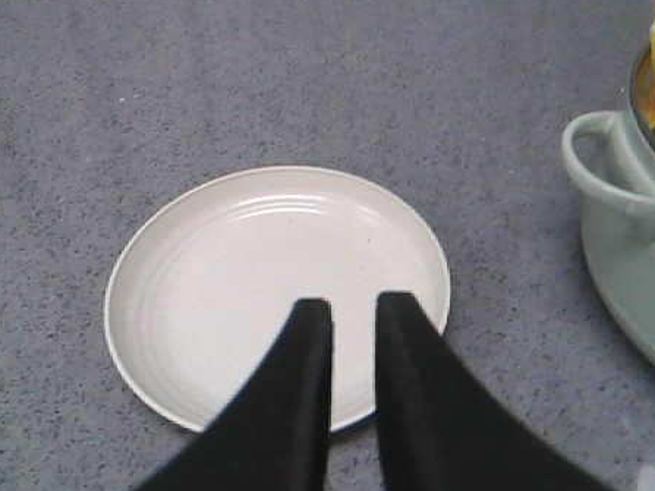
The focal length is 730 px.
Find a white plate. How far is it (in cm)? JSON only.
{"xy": [207, 283], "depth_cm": 44.3}
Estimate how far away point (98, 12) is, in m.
0.71
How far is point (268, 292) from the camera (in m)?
0.44
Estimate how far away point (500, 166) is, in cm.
53.6
